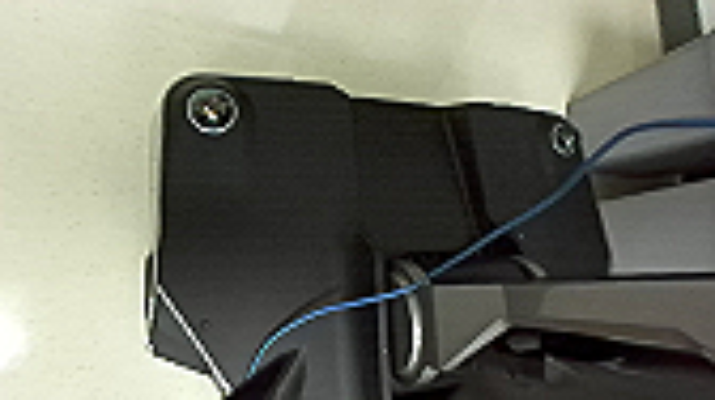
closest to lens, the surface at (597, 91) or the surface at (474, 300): the surface at (474, 300)
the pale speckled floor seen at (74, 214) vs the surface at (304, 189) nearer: the surface at (304, 189)
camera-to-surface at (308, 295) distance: 418 mm
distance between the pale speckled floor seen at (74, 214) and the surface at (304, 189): 434 mm
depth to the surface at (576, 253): 591 mm
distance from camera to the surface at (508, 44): 1024 mm
